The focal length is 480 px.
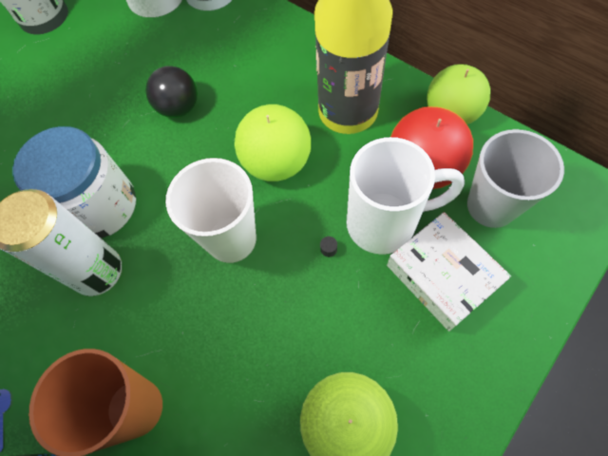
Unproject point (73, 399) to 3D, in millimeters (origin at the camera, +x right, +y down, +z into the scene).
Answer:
(-185, 138, 382)

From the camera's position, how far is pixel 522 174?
0.466 meters

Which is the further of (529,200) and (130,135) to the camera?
(130,135)

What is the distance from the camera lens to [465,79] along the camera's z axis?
0.486 meters

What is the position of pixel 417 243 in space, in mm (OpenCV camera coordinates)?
(108, 15, 451)

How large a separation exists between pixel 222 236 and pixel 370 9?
0.226 meters

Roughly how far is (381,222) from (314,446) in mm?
186

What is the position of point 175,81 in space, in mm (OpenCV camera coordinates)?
(-139, -158, 513)

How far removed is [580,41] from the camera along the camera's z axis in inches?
27.00

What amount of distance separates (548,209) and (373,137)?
0.647ft

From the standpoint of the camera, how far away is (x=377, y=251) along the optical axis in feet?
1.552

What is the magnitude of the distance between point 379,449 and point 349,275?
0.548ft

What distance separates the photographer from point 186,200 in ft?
1.429

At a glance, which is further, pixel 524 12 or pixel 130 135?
pixel 524 12

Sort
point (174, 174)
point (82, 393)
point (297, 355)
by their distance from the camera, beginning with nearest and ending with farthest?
point (82, 393) < point (297, 355) < point (174, 174)

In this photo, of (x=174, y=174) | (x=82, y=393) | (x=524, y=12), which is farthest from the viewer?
(x=524, y=12)

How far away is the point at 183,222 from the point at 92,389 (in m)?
0.159

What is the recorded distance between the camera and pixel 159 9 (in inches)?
24.35

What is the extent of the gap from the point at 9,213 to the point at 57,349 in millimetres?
158

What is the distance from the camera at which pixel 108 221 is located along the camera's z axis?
478 mm

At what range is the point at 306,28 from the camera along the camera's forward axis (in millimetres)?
605

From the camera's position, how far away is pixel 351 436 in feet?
1.145
